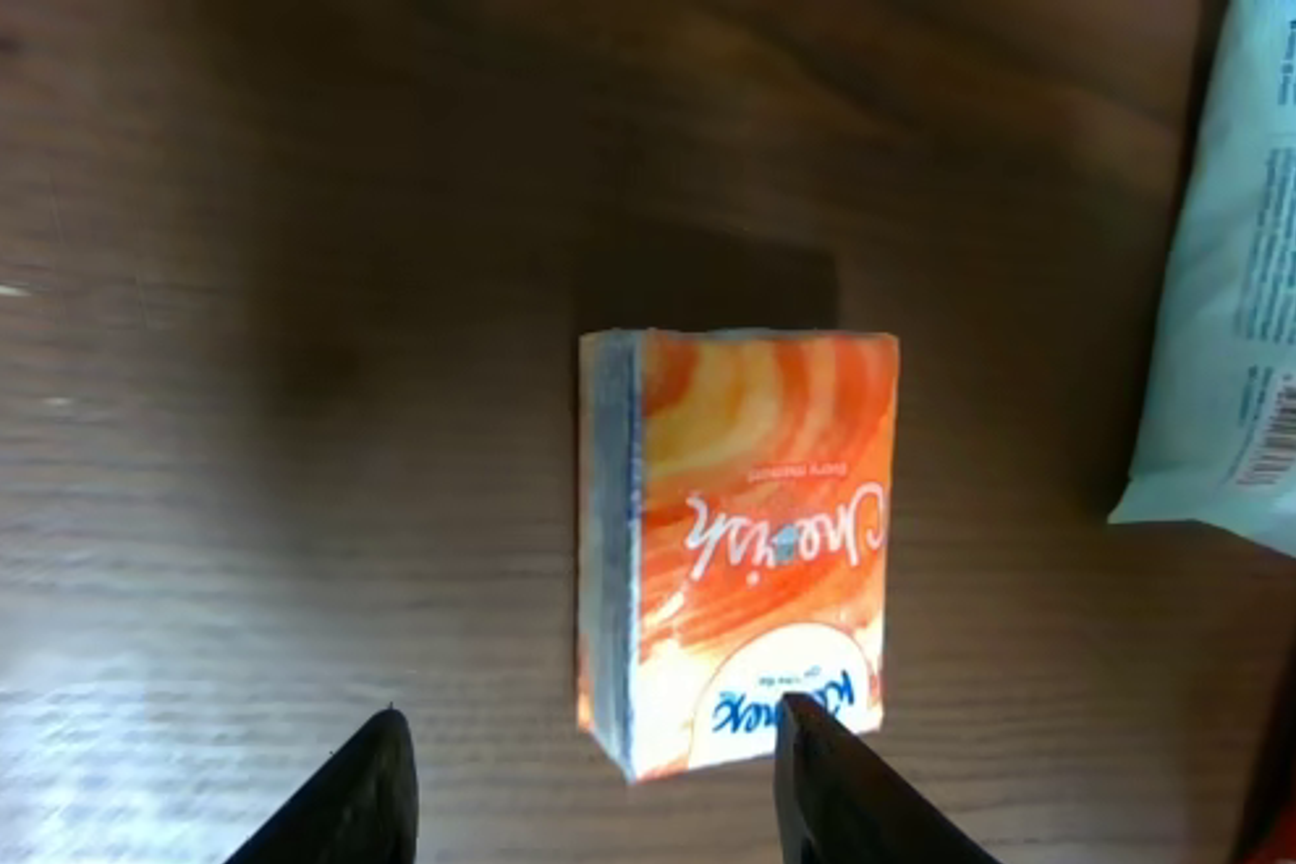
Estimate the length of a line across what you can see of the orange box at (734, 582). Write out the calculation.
True size: about 7.1 cm
Opposite edges: (731, 759), (739, 330)
Apparent size = sqrt((739 - 731)^2 + (759 - 330)^2) = 429 px
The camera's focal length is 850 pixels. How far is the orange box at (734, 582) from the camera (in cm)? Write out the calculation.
Distance = focal length * true size / apparent size = 850 * 7.1 / 429 = 14.1 cm
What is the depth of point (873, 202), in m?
0.173
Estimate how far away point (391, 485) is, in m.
0.148
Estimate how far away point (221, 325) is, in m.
0.136
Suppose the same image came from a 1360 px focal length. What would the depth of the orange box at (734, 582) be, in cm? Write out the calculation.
Distance = focal length * true size / apparent size = 1360 * 7.1 / 429 = 22.5 cm
